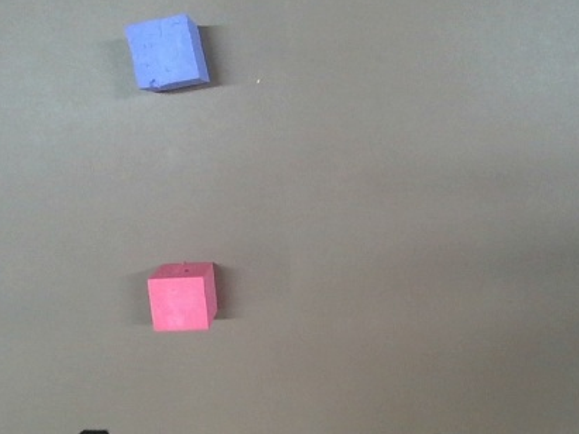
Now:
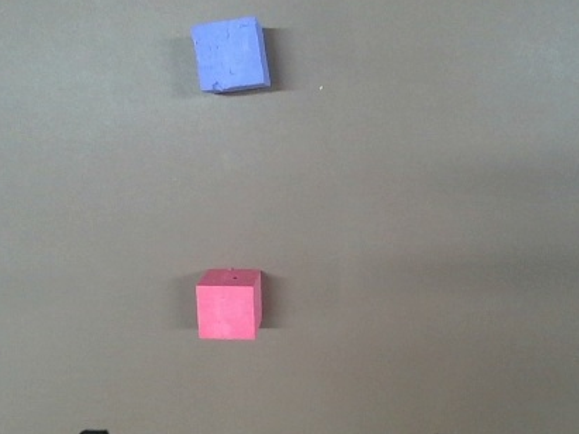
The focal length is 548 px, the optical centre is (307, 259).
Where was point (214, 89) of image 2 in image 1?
[152, 86]
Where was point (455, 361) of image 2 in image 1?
[409, 340]
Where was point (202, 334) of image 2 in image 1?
[156, 327]
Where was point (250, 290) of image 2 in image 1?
[201, 281]
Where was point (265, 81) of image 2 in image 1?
[202, 76]
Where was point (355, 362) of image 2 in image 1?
[312, 347]
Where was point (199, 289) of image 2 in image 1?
[150, 283]
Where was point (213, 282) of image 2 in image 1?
[164, 275]
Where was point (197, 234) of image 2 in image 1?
[149, 231]
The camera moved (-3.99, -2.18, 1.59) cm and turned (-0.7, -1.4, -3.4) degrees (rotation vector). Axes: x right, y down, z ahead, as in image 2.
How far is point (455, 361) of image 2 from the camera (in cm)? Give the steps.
In image 1: (409, 340)
Lens distortion: small
Corrected for the turn = (409, 340) rotated by (0.7, 1.4, 3.4) degrees = (418, 340)
Disparity in x = 418 − 455 = -37 px
Pixels from centre = 418 − 307 = 111 px
Depth = (focal length × move right − pixels from centre × move ahead) / disparity = (548 × (-3.99) − 111 × 1.59) / (-37) = (-2186.52 − 176.49) / (-37) = -2363.01 / (-37) = 63.9 cm
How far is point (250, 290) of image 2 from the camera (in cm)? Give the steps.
In image 1: (201, 281)
Lens distortion: small
Corrected for the turn = (201, 281) rotated by (0.7, 1.4, 3.4) degrees = (214, 268)
Disparity in x = 214 − 250 = -36 px
Pixels from centre = 214 − 307 = -93 px
Depth = (focal length × move right − pixels from centre × move ahead) / disparity = (548 × (-3.99) − (-93) × 1.59) / (-36) = (-2186.52 − (-147.87)) / (-36) = -2038.65 / (-36) = 56.6 cm
